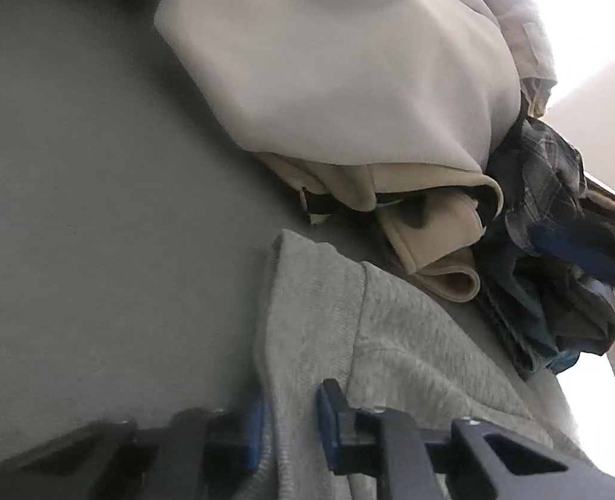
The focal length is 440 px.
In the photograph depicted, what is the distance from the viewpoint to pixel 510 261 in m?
0.319

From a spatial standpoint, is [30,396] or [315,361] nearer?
[30,396]

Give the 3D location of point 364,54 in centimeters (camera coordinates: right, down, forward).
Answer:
(3.2, -10.7, 22.6)

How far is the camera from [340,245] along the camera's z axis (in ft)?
0.852

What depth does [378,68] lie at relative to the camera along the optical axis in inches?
8.89

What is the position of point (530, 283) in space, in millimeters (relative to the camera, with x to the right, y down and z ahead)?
(184, 24, 332)

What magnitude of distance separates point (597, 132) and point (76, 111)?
2.156 metres

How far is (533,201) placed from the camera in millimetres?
280

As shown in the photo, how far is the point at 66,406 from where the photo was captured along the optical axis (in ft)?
0.326

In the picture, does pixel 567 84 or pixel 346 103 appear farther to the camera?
pixel 567 84

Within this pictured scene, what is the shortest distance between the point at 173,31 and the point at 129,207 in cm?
11.8

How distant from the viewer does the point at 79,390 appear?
105 millimetres

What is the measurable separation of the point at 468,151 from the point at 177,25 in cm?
19.2

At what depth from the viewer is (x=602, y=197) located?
354mm

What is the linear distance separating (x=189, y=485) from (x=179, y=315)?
0.287 ft

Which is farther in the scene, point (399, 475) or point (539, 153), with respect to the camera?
point (539, 153)

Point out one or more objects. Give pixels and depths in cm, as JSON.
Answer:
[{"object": "grey sweatshirt", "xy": [376, 348], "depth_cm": 17.2}, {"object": "dark plaid shirt", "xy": [542, 164], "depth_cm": 27.2}, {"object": "beige garment", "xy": [334, 45], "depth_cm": 22.7}]

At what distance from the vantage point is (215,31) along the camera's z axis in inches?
8.71
